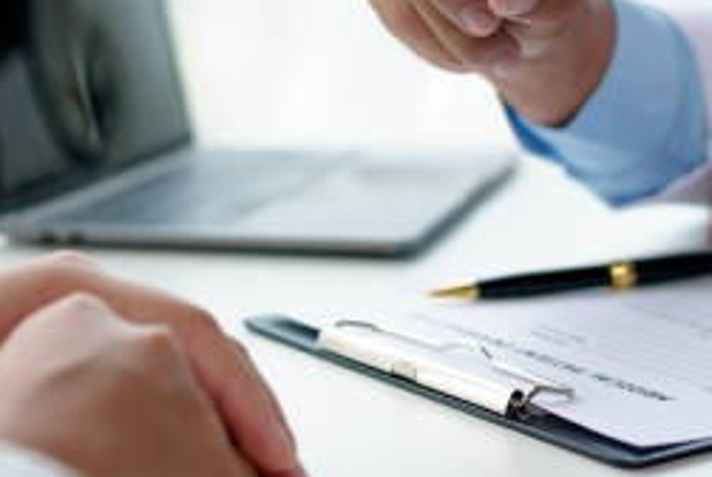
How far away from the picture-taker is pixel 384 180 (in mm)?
1156

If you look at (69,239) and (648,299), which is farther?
(69,239)

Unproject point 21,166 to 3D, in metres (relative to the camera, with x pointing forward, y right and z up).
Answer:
(1.03, -0.24, 0.05)

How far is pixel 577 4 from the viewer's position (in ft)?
2.86

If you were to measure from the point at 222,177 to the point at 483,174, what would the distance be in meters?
0.21

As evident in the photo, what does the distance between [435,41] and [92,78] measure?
1.36ft

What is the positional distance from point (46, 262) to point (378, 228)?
43 cm

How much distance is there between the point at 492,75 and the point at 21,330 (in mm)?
484

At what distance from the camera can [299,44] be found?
5.43 ft

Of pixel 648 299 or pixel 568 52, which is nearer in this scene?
pixel 648 299

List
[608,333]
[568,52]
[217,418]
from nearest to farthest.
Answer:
[217,418]
[608,333]
[568,52]

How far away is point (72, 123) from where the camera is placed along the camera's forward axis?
111 centimetres

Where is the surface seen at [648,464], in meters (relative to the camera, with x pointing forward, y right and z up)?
(0.54, 0.11, -0.08)

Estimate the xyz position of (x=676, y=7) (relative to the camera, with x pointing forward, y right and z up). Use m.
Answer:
(1.07, 0.23, 0.17)

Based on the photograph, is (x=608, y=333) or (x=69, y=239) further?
(x=69, y=239)

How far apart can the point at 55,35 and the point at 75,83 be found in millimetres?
42

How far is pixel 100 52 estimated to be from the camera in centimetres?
118

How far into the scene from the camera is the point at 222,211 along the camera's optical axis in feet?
3.34

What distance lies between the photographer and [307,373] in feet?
2.19

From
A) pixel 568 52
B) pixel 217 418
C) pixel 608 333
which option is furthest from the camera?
pixel 568 52

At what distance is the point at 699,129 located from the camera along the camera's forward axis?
1.01m

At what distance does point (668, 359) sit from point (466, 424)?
0.12m

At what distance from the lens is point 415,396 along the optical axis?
2.08 feet
